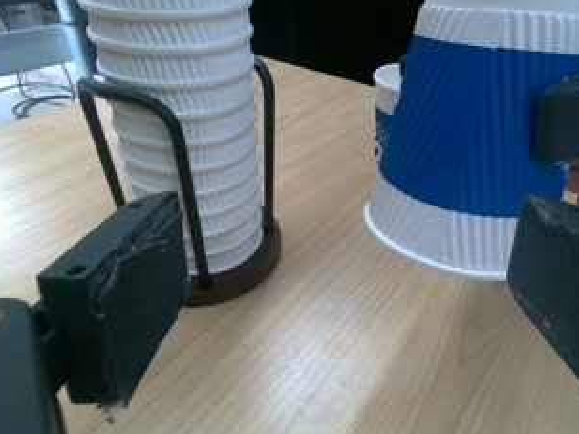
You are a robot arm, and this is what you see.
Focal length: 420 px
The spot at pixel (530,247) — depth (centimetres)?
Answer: 8cm
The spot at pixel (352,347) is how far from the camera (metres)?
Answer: 0.24m
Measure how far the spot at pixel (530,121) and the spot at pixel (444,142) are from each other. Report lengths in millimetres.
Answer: 27mm
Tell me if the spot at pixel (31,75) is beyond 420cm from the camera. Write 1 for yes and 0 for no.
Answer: 0
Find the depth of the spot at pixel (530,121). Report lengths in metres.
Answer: 0.13m
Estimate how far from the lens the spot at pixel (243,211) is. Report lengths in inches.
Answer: 10in
